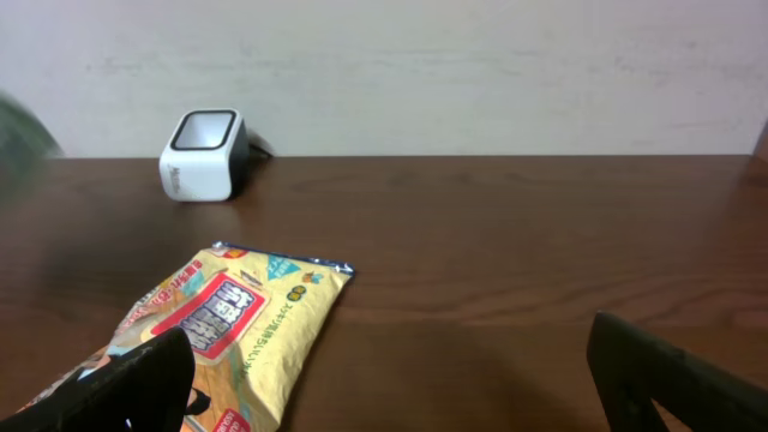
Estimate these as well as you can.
- required lateral move for the yellow snack bag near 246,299: left
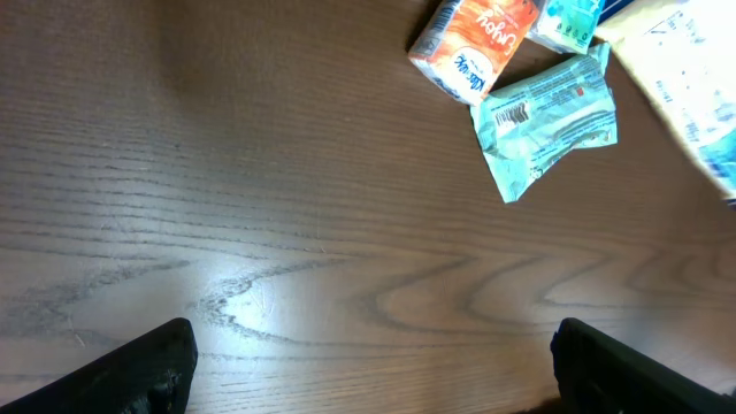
- required lateral move for the orange packet near 474,33: right
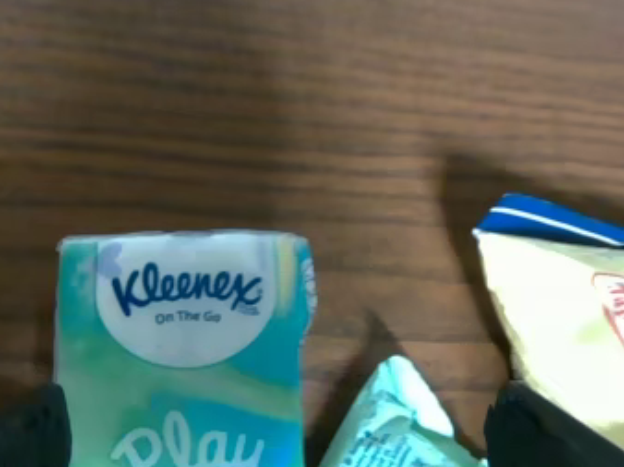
- required lateral move for the teal packet near 185,305: left
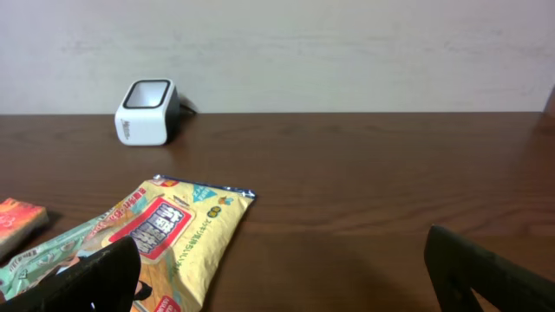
- required lateral move for the yellow snack bag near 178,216: left
